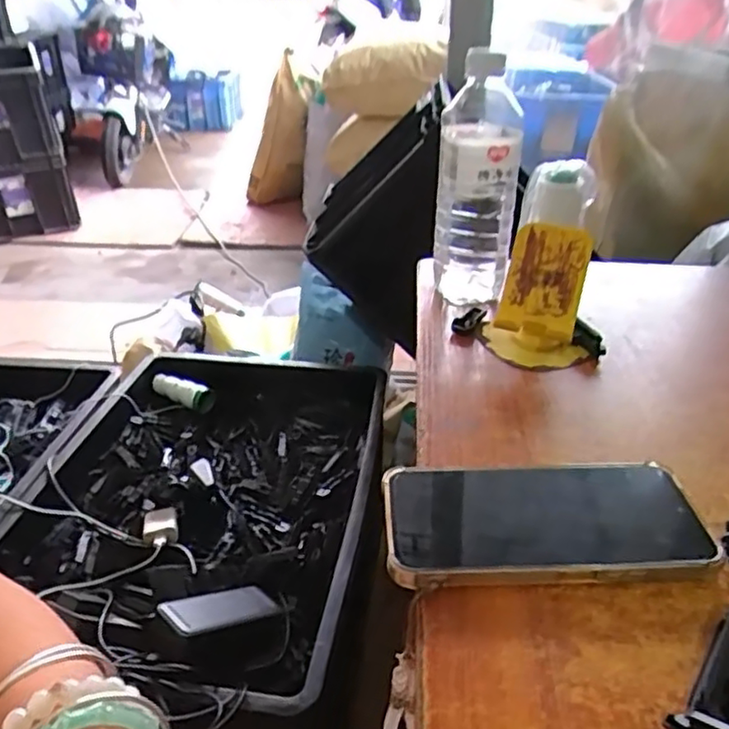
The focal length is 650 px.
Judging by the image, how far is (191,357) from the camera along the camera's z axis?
1.118 metres

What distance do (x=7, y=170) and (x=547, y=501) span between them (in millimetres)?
2687

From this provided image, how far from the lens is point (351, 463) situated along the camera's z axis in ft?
3.076

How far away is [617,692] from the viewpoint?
280 mm

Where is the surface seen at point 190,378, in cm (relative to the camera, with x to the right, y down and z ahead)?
(-28.8, 2.4, 108.6)

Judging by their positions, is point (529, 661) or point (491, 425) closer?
point (529, 661)

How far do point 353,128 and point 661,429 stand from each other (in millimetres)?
1735

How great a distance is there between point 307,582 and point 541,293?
44.4 centimetres

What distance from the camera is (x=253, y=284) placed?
7.054 feet

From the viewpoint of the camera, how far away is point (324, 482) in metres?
0.894

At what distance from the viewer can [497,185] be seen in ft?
1.842

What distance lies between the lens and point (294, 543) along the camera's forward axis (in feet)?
2.664

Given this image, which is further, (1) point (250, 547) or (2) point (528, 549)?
(1) point (250, 547)

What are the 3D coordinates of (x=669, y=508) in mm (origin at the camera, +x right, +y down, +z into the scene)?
(167, 79, 358)

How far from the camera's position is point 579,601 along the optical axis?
1.059 ft

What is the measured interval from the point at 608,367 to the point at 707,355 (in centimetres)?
8.5

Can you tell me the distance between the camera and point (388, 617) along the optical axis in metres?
0.827

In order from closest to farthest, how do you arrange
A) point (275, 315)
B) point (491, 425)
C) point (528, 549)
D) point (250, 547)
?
point (528, 549) < point (491, 425) < point (250, 547) < point (275, 315)

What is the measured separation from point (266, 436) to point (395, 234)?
0.382m

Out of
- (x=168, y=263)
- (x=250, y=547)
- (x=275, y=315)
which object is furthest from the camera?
(x=168, y=263)

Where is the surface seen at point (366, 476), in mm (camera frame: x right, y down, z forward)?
(3, 143, 837)

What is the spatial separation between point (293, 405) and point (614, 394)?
65.2 cm

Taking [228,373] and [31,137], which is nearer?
[228,373]
